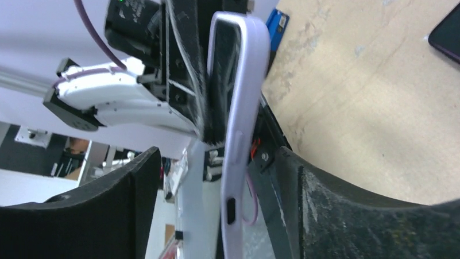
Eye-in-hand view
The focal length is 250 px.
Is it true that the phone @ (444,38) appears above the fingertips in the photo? yes
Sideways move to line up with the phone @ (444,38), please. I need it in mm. 219 to the right
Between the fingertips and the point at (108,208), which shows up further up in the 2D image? the fingertips
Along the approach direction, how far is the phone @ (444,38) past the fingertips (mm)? 134
